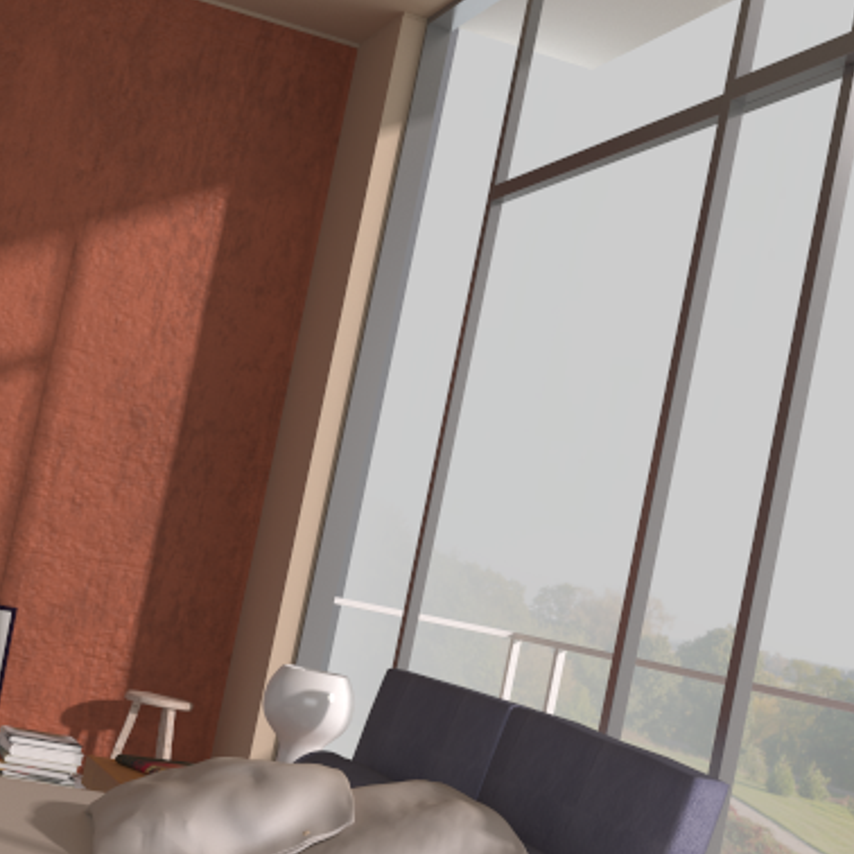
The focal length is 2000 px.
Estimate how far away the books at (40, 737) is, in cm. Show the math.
Edge pixels: (0, 736), (80, 743)
Actual size ~ 29.1 cm
Size in pixels = sqrt((80 - 0)**2 + (743 - 736)**2) = 80 px
Depth = focal length * actual size / size in pixels = 2000 * 29.1 / 80 = 727.5 cm
